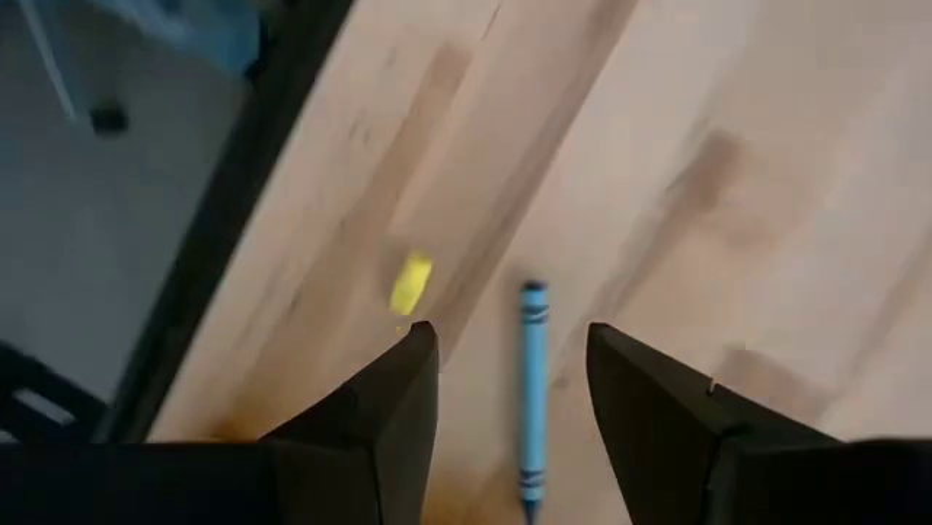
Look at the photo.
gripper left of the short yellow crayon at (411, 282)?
no

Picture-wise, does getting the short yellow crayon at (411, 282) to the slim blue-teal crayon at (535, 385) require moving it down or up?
down

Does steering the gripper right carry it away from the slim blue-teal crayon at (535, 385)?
no

